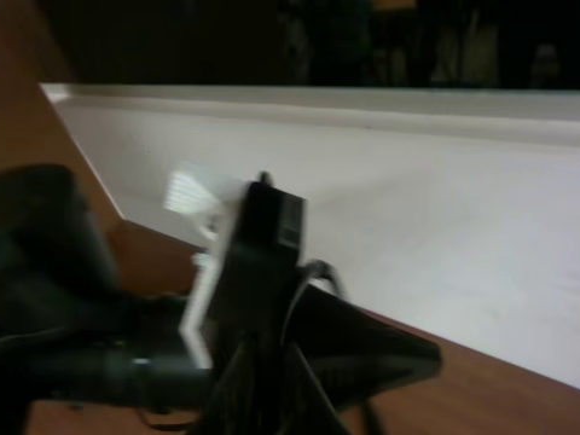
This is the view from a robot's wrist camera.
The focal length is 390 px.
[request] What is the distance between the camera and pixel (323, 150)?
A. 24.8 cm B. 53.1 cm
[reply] B
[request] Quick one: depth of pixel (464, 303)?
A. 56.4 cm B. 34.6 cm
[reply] A
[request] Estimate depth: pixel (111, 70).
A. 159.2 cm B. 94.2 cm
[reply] B
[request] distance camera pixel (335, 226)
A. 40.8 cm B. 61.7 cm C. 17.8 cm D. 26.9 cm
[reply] B
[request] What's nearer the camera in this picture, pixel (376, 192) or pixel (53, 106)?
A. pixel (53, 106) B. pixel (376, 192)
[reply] B
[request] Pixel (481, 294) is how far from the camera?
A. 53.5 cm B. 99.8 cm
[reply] A
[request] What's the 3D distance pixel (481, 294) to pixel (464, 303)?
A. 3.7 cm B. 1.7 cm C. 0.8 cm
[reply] A
